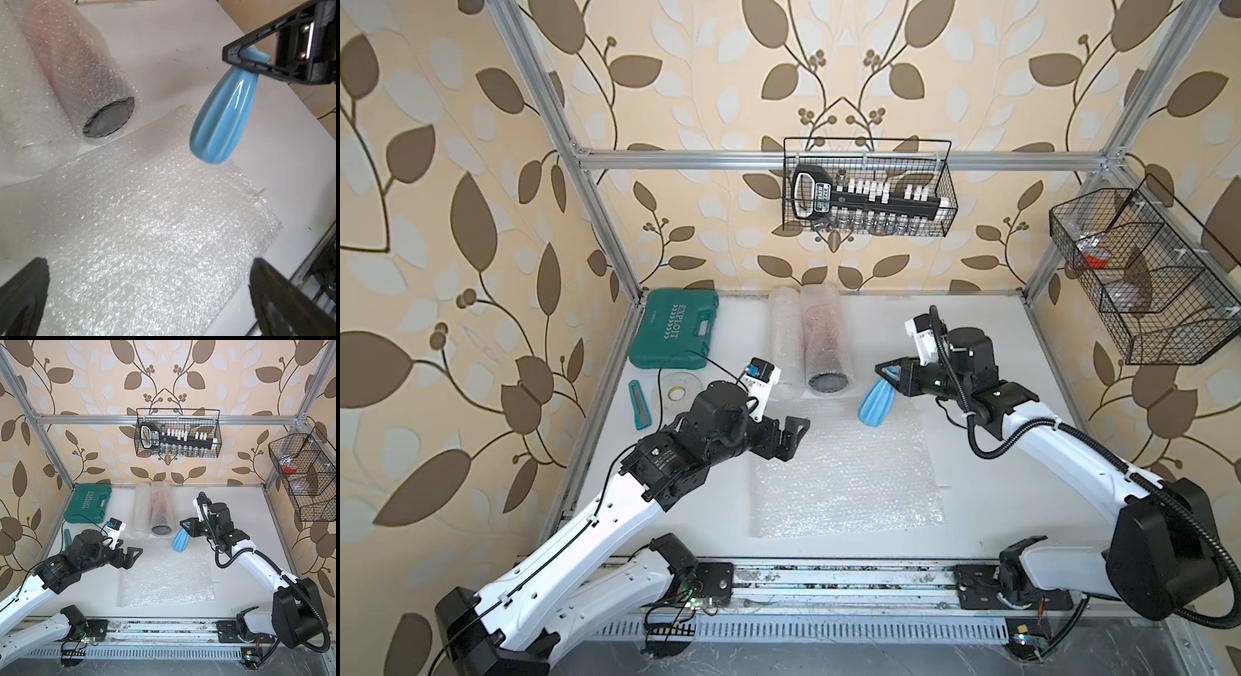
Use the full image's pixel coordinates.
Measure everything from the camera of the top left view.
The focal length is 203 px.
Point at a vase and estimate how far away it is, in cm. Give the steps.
Position in the image: (220, 121)
Edges: (202, 106), (247, 124)
Span in the image = √((247 - 202)² + (124 - 106)²) = 48 px
Physical span ≈ 5.5 cm
Depth = focal length · physical span / span in the image = 203 · 5.5 / 48 = 23.3 cm
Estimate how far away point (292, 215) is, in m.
0.406
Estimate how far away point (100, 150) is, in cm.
35.1
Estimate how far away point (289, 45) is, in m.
0.202
